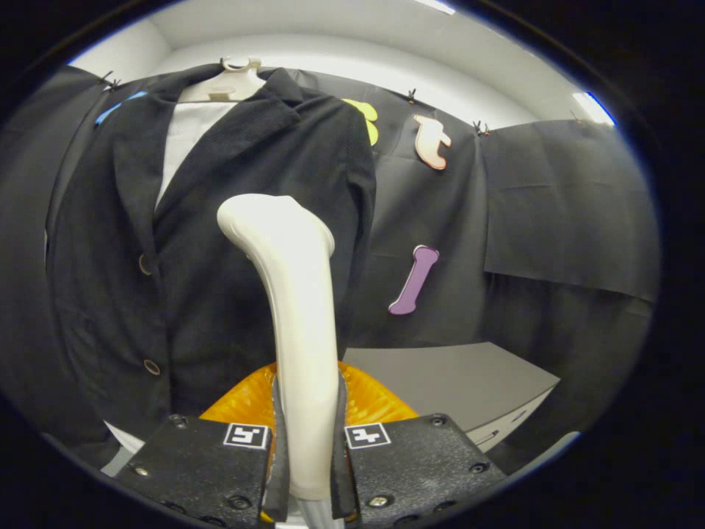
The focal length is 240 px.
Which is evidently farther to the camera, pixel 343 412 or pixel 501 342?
pixel 501 342

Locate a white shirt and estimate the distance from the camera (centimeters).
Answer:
[187, 136], 17.6 centimeters

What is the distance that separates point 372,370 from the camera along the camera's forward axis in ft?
1.324

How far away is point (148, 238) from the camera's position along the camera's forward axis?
0.492 ft

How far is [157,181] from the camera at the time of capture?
161mm

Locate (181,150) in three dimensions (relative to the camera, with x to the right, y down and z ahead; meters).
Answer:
(-0.167, -0.139, 0.173)

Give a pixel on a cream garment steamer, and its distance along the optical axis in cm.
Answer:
(295, 294), 11.4 cm

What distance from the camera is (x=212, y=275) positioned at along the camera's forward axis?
0.184 m

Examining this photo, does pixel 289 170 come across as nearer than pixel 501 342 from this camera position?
Yes

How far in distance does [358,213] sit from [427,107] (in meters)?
0.943

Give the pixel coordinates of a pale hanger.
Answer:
[223, 84]

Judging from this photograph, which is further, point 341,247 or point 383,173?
point 383,173

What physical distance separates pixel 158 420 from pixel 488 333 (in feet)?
3.638

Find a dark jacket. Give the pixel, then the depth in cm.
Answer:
(130, 242), 14.6 cm

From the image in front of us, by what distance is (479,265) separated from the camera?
913mm

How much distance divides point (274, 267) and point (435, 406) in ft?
1.167

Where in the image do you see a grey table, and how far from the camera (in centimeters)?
[460, 382], 38.5 centimeters

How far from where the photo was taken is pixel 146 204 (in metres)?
0.148

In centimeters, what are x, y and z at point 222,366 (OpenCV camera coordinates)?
(-11.8, 11.1, 18.3)

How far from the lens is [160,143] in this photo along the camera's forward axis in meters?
0.162

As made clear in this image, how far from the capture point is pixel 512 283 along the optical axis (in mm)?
822

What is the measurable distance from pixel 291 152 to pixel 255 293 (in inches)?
6.48
